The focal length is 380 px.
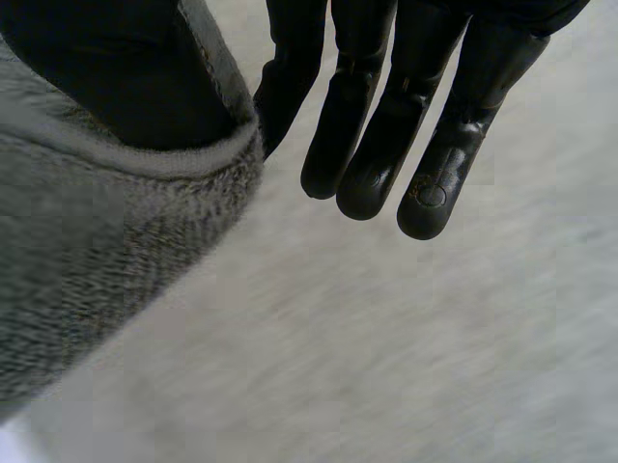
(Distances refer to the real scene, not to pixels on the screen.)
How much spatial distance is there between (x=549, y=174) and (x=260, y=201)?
43.9 cm

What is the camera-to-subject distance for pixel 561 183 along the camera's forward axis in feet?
1.878

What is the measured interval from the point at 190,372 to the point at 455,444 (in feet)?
1.274

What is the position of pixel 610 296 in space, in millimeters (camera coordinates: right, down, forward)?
(455, 102, 562)

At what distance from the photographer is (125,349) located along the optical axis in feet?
1.738

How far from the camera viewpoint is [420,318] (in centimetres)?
54.9

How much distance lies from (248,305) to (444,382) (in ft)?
0.990

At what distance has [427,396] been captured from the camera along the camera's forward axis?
54.0cm

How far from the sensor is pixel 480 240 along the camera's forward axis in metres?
0.560

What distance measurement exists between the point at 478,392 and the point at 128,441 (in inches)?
19.56

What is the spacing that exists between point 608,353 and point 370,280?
1.215ft

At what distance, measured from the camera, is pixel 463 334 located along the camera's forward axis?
1.802 ft

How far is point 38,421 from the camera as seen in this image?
517 millimetres

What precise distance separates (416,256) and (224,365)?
0.316 metres

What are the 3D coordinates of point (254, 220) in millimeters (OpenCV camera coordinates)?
(-74, -12, 550)

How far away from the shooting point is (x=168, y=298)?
0.537 metres

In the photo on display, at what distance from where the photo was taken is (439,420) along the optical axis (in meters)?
0.538

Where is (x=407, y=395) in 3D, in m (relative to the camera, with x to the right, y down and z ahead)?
(0.146, 0.239, 0.540)
